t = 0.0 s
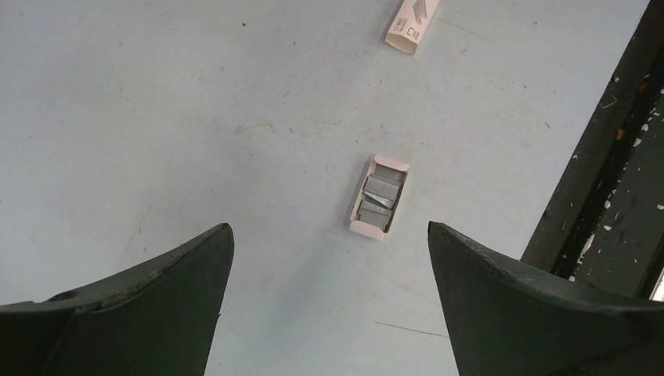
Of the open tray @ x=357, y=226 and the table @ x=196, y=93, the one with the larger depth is the table.
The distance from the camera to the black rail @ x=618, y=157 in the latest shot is 25.9 cm.
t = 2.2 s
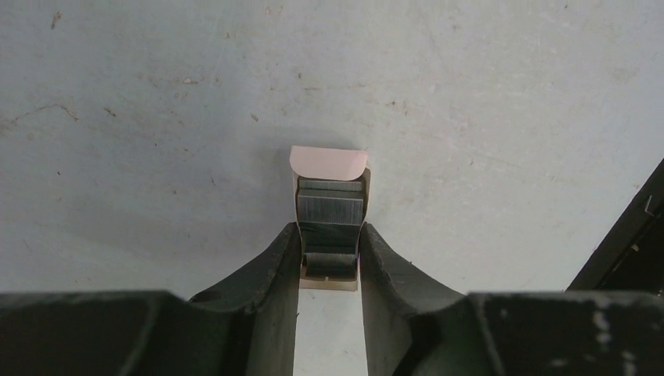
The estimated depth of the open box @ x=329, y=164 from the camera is 13.5 cm.
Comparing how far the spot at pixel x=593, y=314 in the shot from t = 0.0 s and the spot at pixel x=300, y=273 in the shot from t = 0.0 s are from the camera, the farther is the spot at pixel x=300, y=273 in the shot from t = 0.0 s.
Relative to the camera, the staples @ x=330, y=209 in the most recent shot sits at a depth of 13.5 cm.
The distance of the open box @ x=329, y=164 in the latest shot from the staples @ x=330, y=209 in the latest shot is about 1.8 cm.
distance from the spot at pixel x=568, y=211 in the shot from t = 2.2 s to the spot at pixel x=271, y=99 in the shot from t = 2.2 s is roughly 13.4 cm
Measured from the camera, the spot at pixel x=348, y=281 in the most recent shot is 14.7 cm away.
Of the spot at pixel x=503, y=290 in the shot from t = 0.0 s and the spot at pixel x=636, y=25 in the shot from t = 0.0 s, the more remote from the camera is the spot at pixel x=636, y=25 in the shot from t = 0.0 s.
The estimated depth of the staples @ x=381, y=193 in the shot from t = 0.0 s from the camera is 27.8 cm.
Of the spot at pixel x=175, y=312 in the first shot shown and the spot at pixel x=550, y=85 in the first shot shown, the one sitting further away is the spot at pixel x=550, y=85 in the first shot shown.
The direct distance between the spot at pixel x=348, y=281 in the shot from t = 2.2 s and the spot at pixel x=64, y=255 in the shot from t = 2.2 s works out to 14.9 cm.
